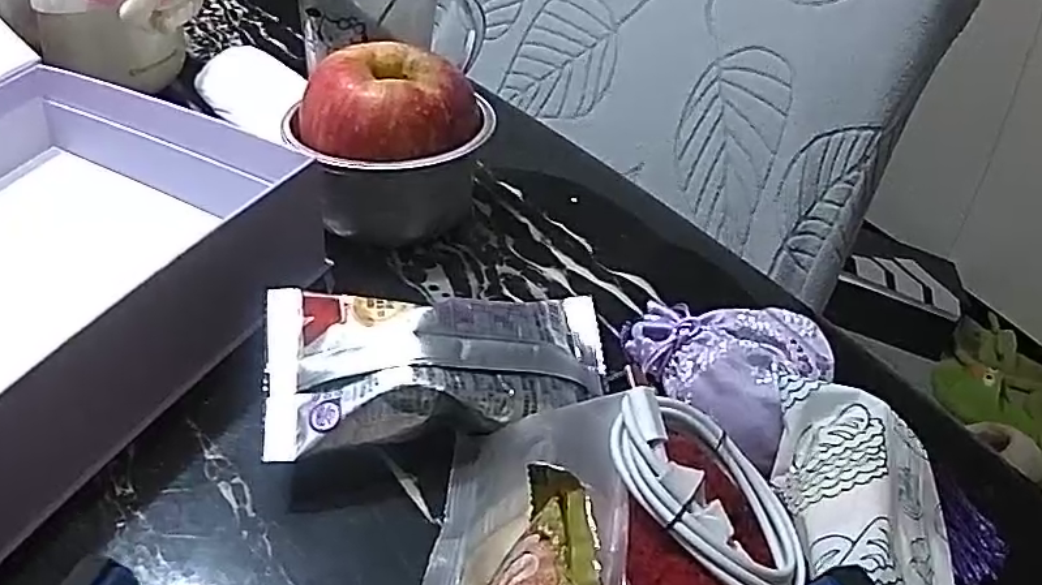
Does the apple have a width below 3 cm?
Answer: no
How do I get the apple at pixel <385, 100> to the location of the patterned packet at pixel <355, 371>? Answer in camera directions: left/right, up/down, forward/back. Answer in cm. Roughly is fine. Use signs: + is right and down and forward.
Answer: [0, 11, -5]
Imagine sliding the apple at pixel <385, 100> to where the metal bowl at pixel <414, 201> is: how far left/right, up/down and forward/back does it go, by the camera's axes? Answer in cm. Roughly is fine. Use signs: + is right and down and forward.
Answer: [1, 4, 2]
